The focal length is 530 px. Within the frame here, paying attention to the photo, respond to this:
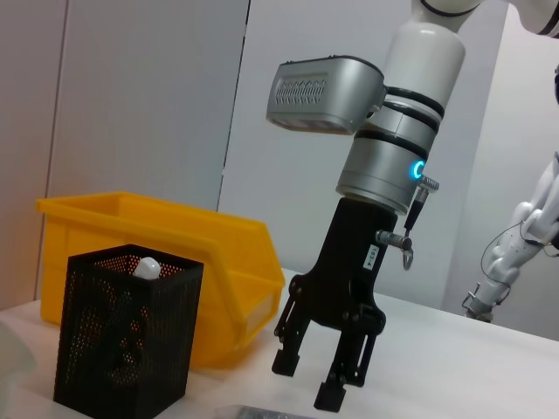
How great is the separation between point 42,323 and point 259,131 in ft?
1.66

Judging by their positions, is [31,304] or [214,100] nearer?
[31,304]

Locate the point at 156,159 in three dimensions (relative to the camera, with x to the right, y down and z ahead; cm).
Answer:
(-16.1, -7.3, 73.7)

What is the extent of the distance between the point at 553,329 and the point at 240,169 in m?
2.18

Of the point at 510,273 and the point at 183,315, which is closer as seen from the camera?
the point at 183,315

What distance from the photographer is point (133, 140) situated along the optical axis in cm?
67.9

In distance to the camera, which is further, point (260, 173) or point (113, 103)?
point (260, 173)

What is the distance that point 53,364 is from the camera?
0.45 meters

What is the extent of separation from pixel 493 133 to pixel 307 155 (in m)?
1.92

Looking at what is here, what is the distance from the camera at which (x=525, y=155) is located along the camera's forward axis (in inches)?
97.91

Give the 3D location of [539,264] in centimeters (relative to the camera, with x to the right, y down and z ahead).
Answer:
(124.4, 24.9, 251.6)

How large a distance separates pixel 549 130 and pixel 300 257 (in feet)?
6.55

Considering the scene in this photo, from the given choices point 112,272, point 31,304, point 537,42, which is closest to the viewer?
point 112,272

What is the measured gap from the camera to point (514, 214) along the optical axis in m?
2.20

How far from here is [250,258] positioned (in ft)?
1.91

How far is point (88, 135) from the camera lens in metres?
0.60

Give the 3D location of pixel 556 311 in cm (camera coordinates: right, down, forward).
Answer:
(131.9, 46.4, 250.2)

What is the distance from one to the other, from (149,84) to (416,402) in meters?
0.49

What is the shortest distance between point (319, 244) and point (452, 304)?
77.44 inches

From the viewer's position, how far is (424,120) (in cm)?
39.3

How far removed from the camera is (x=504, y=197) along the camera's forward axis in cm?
253.1

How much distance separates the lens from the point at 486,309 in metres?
2.03

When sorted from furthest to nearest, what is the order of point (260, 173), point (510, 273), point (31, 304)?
point (510, 273)
point (260, 173)
point (31, 304)
